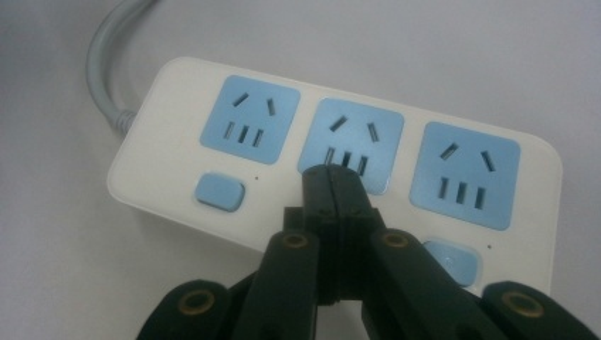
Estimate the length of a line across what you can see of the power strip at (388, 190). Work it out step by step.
Physical size: about 16.3 cm
Endpoints: (129, 132), (556, 228)
Size in the image = sqrt((556 - 129)^2 + (228 - 132)^2) = 438 px
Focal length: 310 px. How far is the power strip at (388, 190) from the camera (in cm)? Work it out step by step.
Distance from the camera = focal length * physical size / size in the image = 310 * 16.3 / 438 = 11.5 cm
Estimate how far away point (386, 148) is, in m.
0.114
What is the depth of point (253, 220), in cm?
11.2
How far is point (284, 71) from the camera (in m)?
0.163
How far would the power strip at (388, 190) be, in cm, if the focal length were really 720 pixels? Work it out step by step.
Distance from the camera = focal length * physical size / size in the image = 720 * 16.3 / 438 = 26.8 cm
